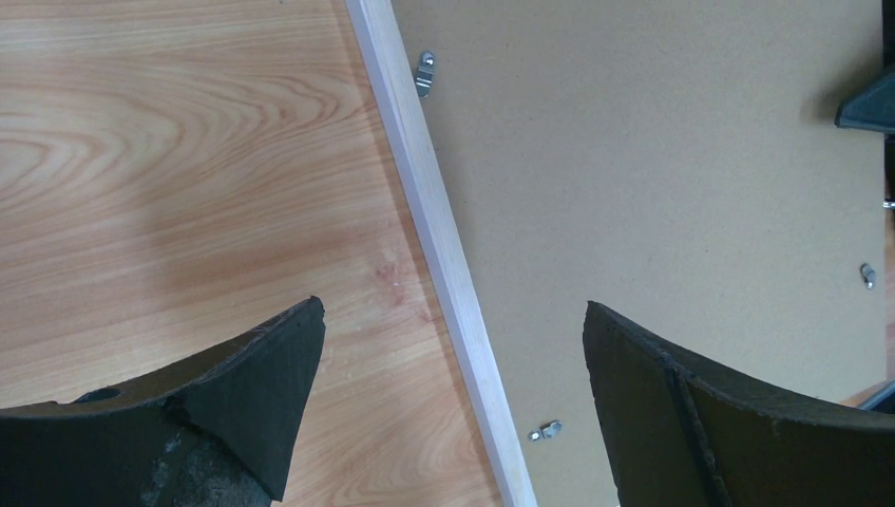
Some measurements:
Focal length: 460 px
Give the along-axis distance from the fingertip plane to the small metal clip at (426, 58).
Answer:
roughly 13.9 cm
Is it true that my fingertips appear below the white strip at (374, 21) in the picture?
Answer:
yep
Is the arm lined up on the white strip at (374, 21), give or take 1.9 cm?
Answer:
nope
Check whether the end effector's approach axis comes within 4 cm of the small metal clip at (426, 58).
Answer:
yep
